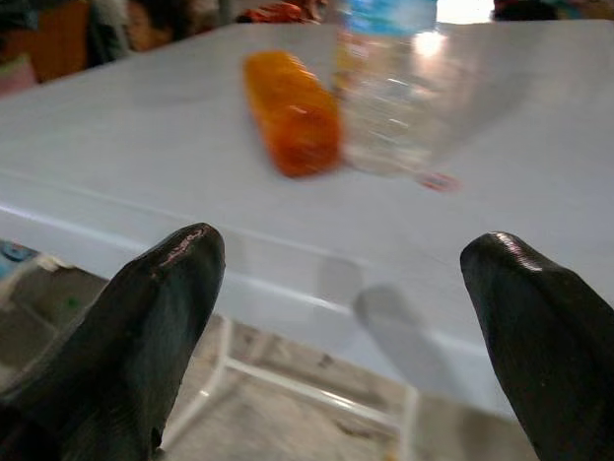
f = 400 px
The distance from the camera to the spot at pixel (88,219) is 26.5 centimetres.
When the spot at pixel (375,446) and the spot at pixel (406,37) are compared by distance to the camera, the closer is the spot at pixel (406,37).
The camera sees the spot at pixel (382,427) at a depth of 86.4 centimetres.
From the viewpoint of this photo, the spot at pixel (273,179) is 28.4 centimetres away.
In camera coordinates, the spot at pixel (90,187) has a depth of 30.0 centimetres.
